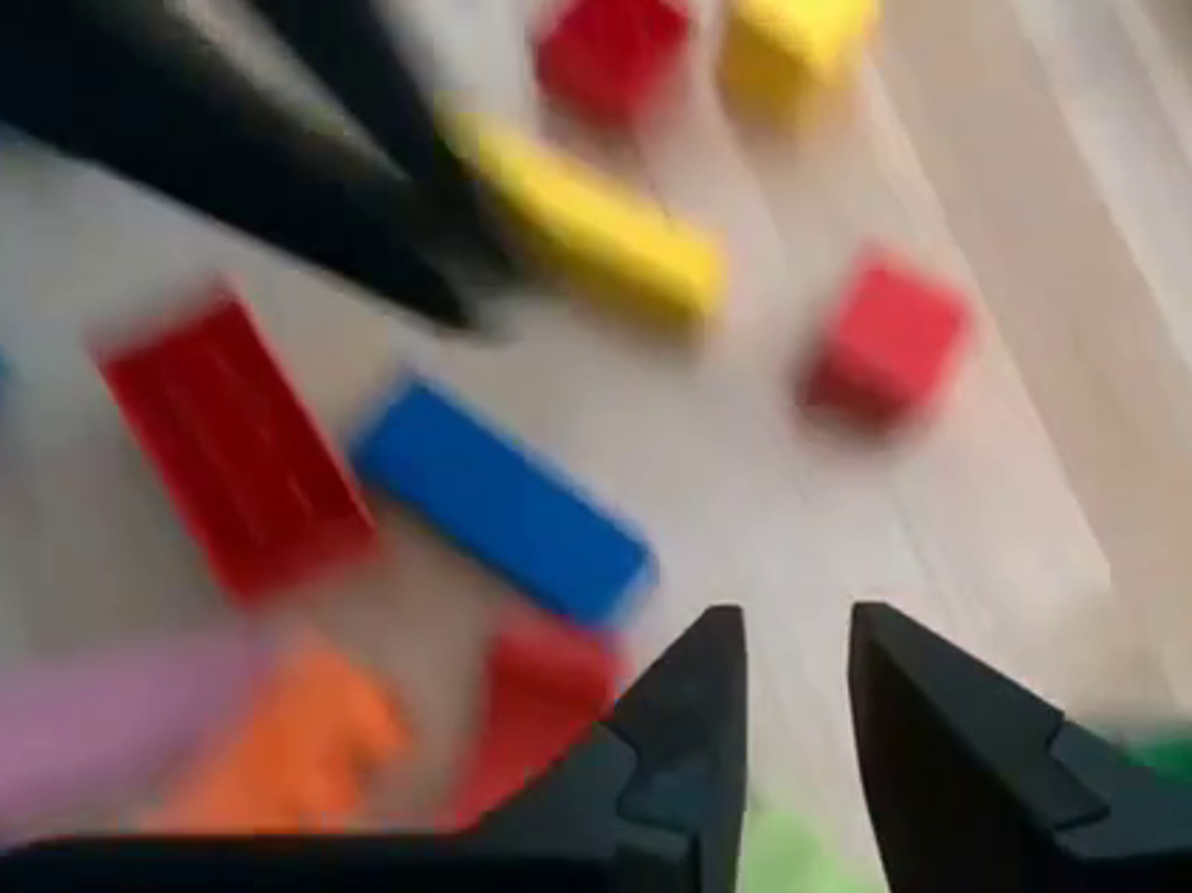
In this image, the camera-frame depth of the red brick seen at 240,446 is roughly 192 mm.
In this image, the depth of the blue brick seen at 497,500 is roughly 204 mm.
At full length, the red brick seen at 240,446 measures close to 65 mm.
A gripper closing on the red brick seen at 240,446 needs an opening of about 32 mm.
